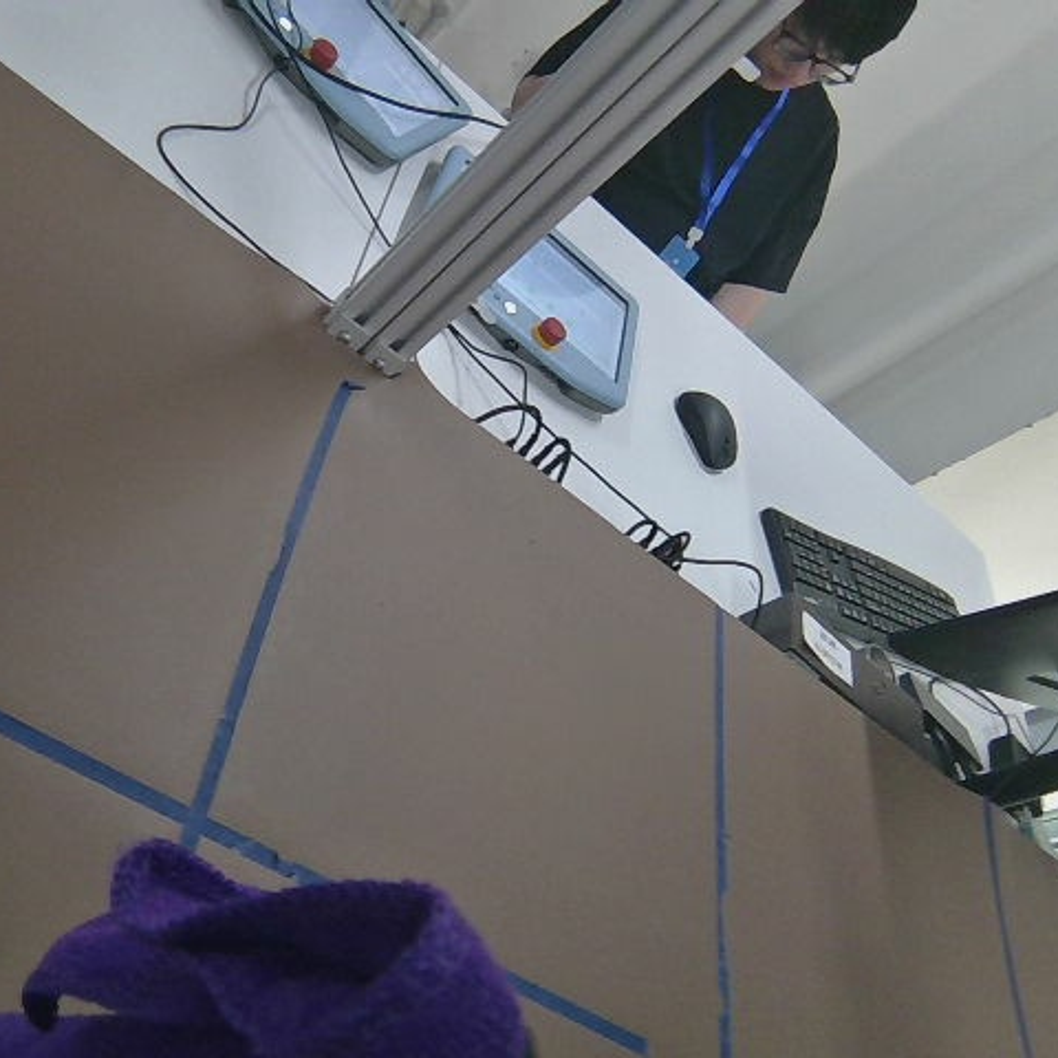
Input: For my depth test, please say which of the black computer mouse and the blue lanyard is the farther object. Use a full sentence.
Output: Of the black computer mouse and the blue lanyard, the one farther from the camera is the blue lanyard.
